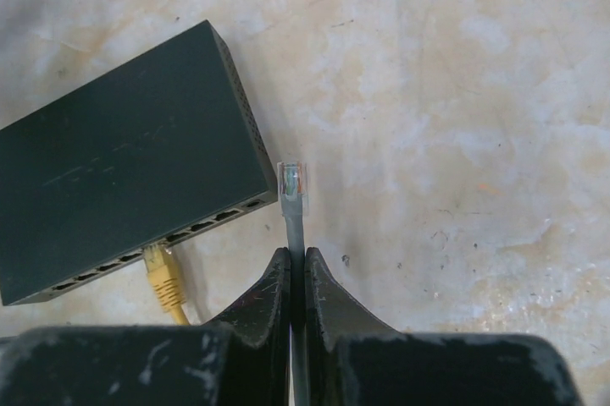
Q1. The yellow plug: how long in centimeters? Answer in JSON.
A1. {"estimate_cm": 3.7}

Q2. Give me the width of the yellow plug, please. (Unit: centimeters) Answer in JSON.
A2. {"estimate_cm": 1.3}

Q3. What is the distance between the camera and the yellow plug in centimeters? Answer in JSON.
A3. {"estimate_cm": 18.4}

